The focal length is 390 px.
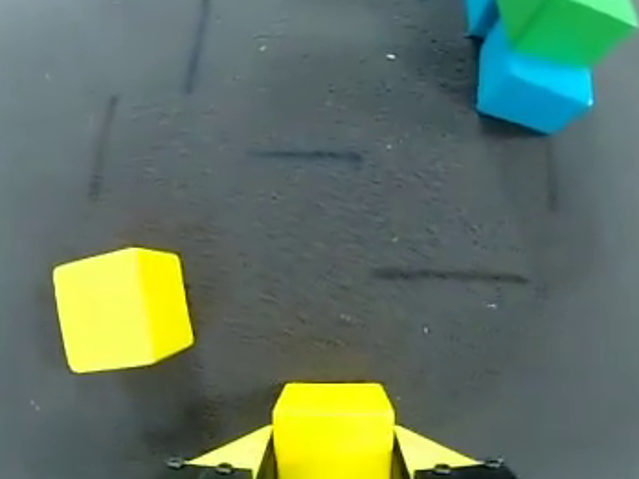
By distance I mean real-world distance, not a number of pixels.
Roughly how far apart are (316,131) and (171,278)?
0.065 meters

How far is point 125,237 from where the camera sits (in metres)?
0.120

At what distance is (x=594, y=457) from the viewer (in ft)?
0.349

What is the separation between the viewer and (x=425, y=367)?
0.113m

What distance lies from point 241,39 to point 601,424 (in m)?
0.201

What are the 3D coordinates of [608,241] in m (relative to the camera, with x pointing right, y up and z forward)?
(0.108, 0.003, 0.116)

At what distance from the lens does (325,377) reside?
11.4cm

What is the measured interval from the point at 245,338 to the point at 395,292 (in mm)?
49

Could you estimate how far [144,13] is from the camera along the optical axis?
13.1cm

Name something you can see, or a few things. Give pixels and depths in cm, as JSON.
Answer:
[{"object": "yellow cube", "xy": [333, 428], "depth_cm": 8.5}]

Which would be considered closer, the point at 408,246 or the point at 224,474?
the point at 224,474

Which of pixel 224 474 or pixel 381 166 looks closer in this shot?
pixel 224 474

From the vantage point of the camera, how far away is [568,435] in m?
0.108

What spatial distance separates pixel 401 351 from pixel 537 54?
10.0 centimetres

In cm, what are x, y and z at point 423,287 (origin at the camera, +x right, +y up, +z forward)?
(3.2, -1.4, 11.6)

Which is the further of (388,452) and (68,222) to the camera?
(68,222)

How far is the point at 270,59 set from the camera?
126mm

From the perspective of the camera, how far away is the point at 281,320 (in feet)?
0.381
